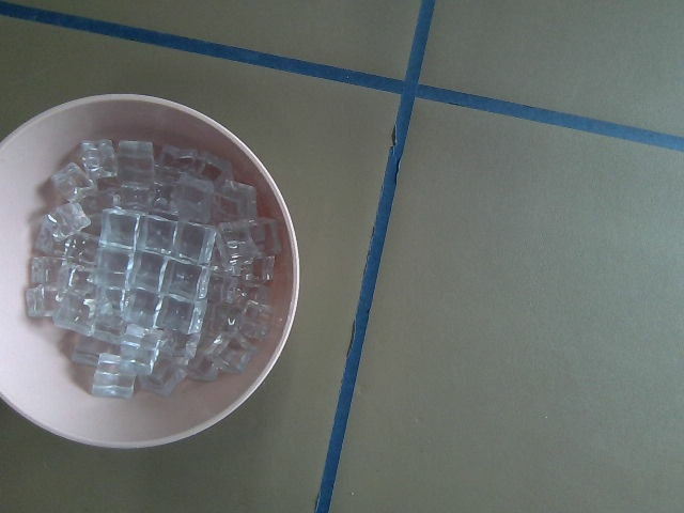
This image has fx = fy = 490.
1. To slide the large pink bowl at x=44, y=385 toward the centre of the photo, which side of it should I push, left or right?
left
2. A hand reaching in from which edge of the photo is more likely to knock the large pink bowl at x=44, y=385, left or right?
left
